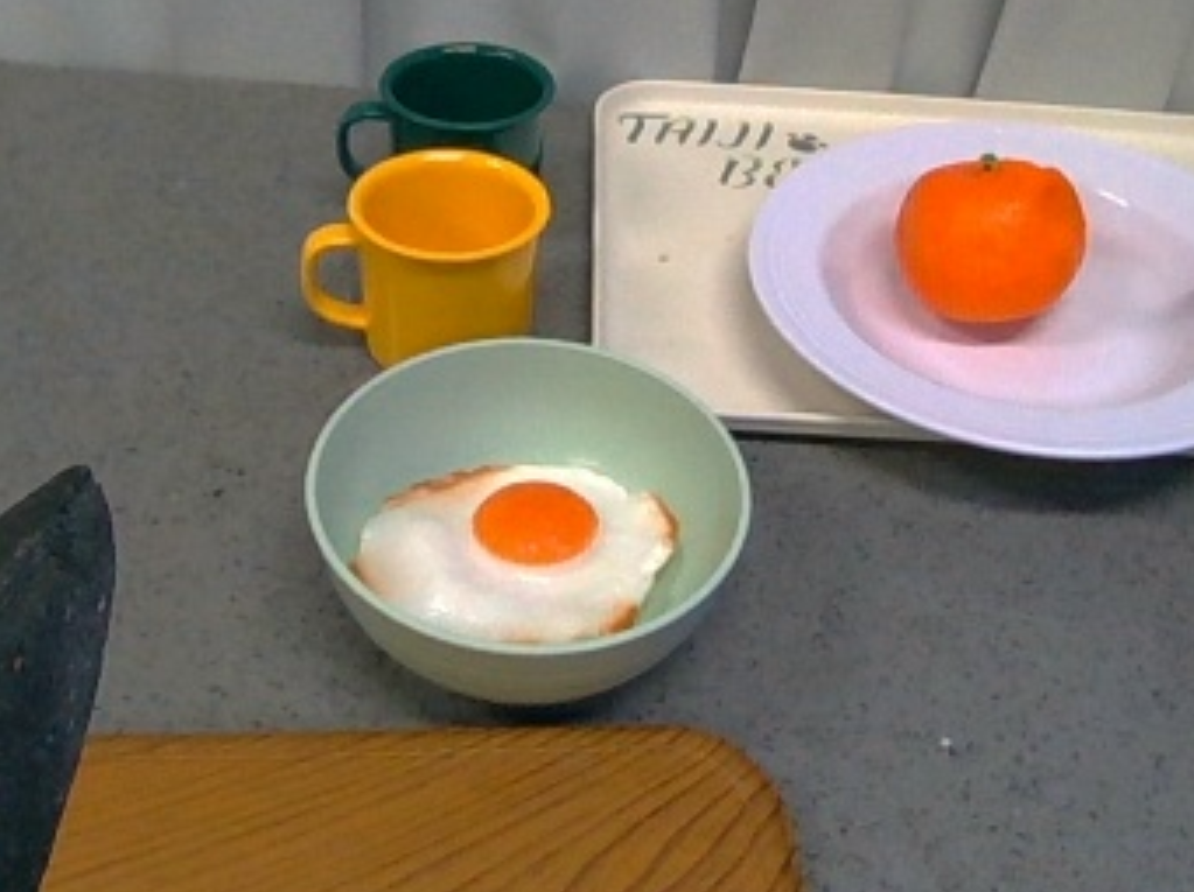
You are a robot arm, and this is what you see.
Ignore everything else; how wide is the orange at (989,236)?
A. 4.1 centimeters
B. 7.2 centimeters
B. 7.2 centimeters
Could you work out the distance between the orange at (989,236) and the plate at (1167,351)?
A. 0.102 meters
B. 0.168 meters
A. 0.102 meters
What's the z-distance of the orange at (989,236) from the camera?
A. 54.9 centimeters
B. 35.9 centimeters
A. 54.9 centimeters
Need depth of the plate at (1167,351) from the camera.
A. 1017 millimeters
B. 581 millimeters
B. 581 millimeters
